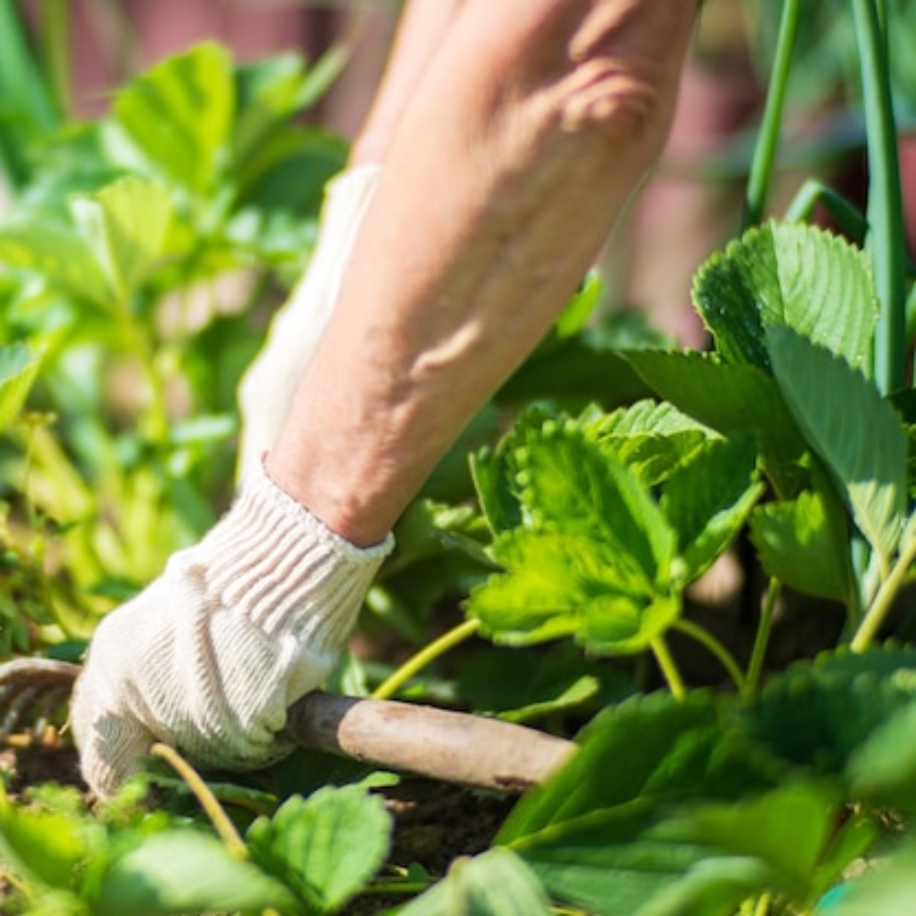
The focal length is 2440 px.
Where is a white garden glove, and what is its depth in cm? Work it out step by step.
Position in the image: (220, 642)
Edges: (84, 774), (339, 537)
Size in pixels = √((339 − 84)² + (774 − 537)²) = 348 px
Actual size ≈ 15.1 cm
Depth = focal length × actual size ÷ size in pixels = 2440 × 15.1 ÷ 348 = 105.9 cm
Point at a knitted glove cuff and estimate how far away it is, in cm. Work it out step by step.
Position in the image: (288, 567)
Edges: (225, 517), (354, 620)
Size in pixels = √((354 − 225)² + (620 − 517)²) = 165 px
Actual size ≈ 7.1 cm
Depth = focal length × actual size ÷ size in pixels = 2440 × 7.1 ÷ 165 = 105.0 cm
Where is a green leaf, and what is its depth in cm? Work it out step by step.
Position in the image: (846, 433)
Edges: (783, 328), (899, 539)
Size in pixels = √((899 − 783)² + (539 − 328)²) = 241 px
Actual size ≈ 9.8 cm
Depth = focal length × actual size ÷ size in pixels = 2440 × 9.8 ÷ 241 = 99.2 cm
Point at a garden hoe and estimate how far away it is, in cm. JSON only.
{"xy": [334, 730], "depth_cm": 105.4}
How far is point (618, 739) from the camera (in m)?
0.940
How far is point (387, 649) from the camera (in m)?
1.318
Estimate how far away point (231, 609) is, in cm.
106.3
